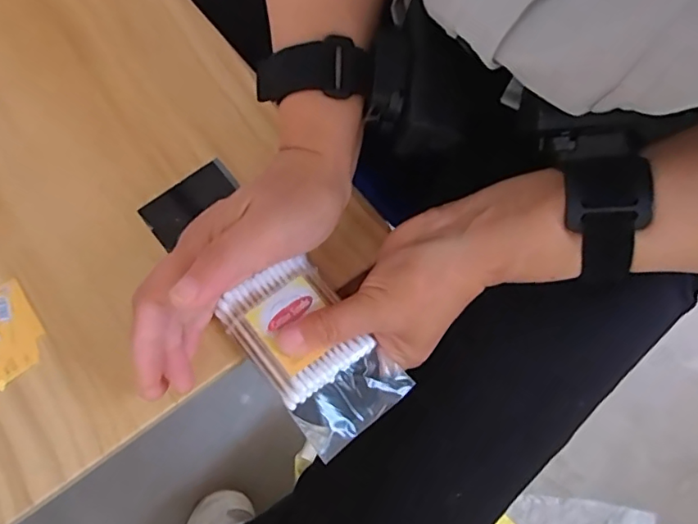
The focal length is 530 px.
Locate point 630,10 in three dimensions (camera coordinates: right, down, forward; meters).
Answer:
(0.087, -0.077, 0.180)

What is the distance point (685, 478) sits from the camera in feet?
2.700

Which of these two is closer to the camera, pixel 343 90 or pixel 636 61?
pixel 636 61

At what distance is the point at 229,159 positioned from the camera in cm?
33.5

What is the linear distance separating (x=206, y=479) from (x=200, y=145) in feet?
1.944

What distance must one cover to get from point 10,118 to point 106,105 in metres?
0.060

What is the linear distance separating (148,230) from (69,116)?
0.344ft

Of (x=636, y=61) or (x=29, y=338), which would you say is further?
(x=29, y=338)

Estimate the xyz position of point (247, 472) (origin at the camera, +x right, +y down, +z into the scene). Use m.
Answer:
(-0.153, 0.317, 0.760)

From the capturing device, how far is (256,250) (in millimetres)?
234

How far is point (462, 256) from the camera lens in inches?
10.29

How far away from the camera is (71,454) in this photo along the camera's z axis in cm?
26.1

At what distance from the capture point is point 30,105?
34.9 centimetres

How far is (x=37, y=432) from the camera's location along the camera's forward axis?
26.4cm

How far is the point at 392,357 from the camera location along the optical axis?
29.1 cm

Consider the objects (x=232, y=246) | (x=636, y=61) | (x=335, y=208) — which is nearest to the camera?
(x=636, y=61)

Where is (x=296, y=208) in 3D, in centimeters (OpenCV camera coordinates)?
(-2.4, -2.3, 24.4)

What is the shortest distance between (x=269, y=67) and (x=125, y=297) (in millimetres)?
149

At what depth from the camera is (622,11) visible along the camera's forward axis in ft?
0.598

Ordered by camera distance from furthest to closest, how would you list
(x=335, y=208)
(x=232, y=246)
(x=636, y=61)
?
1. (x=335, y=208)
2. (x=232, y=246)
3. (x=636, y=61)

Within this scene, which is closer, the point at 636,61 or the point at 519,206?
the point at 636,61

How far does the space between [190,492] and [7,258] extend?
0.570 m

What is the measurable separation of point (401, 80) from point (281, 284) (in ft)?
0.393
